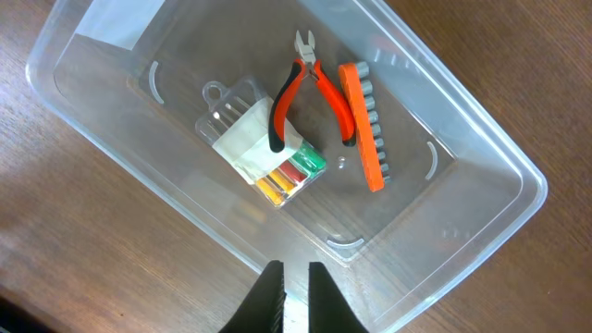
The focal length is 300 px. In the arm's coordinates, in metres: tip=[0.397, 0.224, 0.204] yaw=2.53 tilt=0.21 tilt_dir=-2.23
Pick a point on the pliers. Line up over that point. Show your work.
Pliers: pixel (307, 65)
Spot straight below the gripper: (292, 161)
Error right in the picture: about 0.013 m
Error up in the picture: about 0.084 m
Picture right, in the arm's axes = (cos(yaw), sin(yaw)) = (cos(2.53), sin(2.53)) = (-0.819, 0.574)
Picture up, in the arm's axes = (-sin(yaw), cos(yaw)) = (-0.574, -0.819)
Move = error right * picture right + error up * picture up = 0.013 * (-0.819, 0.574) + 0.084 * (-0.574, -0.819) = (-0.059, -0.061) m
Target = tip + move = (0.397, 0.224) + (-0.059, -0.061) = (0.338, 0.163) m
Distance to move = sqrt((-0.059)^2 + (-0.061)^2) = 0.085 m
Lined up before the move (within 0.02 m)? 0.085 >= 0.02, so no
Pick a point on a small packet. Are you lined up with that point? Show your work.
Small packet: pixel (278, 172)
Spot straight below the gripper: (292, 161)
Error right in the picture: about -0.012 m
Error up in the picture: about -0.011 m
Picture right, in the arm's axes = (cos(yaw), sin(yaw)) = (cos(2.53), sin(2.53)) = (-0.819, 0.574)
Picture up, in the arm's axes = (-sin(yaw), cos(yaw)) = (-0.574, -0.819)
Move = error right * picture right + error up * picture up = -0.012 * (-0.819, 0.574) + (-0.011) * (-0.574, -0.819) = (0.016, 0.002) m
Target = tip + move = (0.397, 0.224) + (0.016, 0.002) = (0.413, 0.226) m
Distance to move = sqrt(0.016^2 + 0.002^2) = 0.016 m
Lined up (within 0.02 m)? 0.016 < 0.02, so yes
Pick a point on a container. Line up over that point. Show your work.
Container: pixel (128, 55)
Spot straight below the gripper: (292, 161)
Error right in the picture: about -0.155 m
Error up in the picture: about 0.093 m
Picture right, in the arm's axes = (cos(yaw), sin(yaw)) = (cos(2.53), sin(2.53)) = (-0.819, 0.574)
Picture up, in the arm's axes = (-sin(yaw), cos(yaw)) = (-0.574, -0.819)
Move = error right * picture right + error up * picture up = -0.155 * (-0.819, 0.574) + 0.093 * (-0.574, -0.819) = (0.074, -0.165) m
Target = tip + move = (0.397, 0.224) + (0.074, -0.165) = (0.471, 0.059) m
Distance to move = sqrt(0.074^2 + (-0.165)^2) = 0.181 m
Lined up before the move (within 0.02 m)? 0.181 >= 0.02, so no
